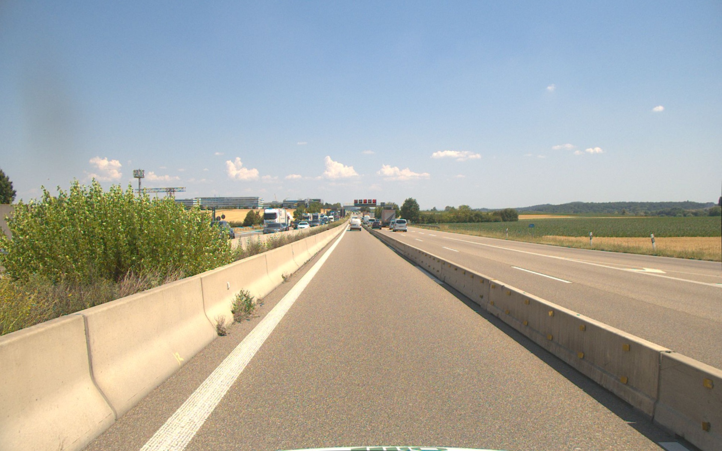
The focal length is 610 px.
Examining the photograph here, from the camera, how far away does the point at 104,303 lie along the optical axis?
588 cm

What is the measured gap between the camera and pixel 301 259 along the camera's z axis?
2172 cm

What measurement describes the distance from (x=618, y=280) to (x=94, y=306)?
14984 millimetres

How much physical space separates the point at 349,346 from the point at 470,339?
5.77 feet

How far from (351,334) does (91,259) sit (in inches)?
154

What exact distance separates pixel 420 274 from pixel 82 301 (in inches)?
519

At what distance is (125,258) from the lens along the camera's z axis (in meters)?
8.83

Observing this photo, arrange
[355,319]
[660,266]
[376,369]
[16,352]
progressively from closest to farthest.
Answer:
[16,352]
[376,369]
[355,319]
[660,266]

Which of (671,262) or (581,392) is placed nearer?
(581,392)

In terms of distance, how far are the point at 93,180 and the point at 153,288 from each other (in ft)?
12.9

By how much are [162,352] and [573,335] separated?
443 centimetres

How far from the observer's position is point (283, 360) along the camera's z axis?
22.2ft

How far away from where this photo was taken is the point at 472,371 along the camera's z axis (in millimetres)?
6409

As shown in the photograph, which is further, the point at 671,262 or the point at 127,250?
the point at 671,262

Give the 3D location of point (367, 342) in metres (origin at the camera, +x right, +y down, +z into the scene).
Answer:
(0.01, 1.50, 7.90)

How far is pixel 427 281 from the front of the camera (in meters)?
16.4

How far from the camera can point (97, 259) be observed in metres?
8.79

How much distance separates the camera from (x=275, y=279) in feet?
47.6

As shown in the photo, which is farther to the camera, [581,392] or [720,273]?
[720,273]

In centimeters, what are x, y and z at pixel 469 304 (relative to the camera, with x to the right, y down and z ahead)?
(198, 152, 1173)

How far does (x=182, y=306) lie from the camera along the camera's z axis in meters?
7.02

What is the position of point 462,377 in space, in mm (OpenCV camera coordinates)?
(969, 1502, 6162)

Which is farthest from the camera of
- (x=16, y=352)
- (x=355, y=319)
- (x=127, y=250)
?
(x=355, y=319)
